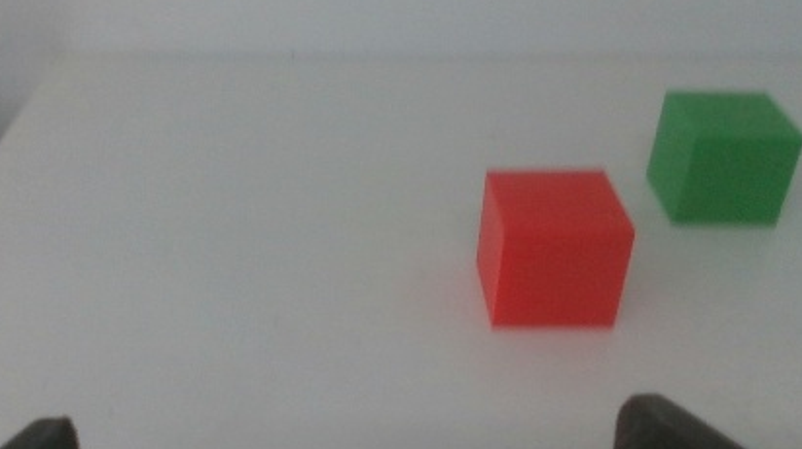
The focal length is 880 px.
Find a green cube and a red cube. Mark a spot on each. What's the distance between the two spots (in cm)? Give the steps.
Green cube: pixel (729, 140), depth ~ 40.8 cm
Red cube: pixel (555, 226), depth ~ 34.0 cm
Difference in the image plane ~ 10.5 cm
Depth difference = 40.8 - 34.0 = 6.8 cm
Total distance = sqrt(difference in the image plane**2 + depth difference**2) = sqrt(10.5**2 + 6.8**2) = 12.5 cm
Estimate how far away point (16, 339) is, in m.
0.377
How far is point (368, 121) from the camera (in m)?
0.550
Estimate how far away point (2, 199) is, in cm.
48.1
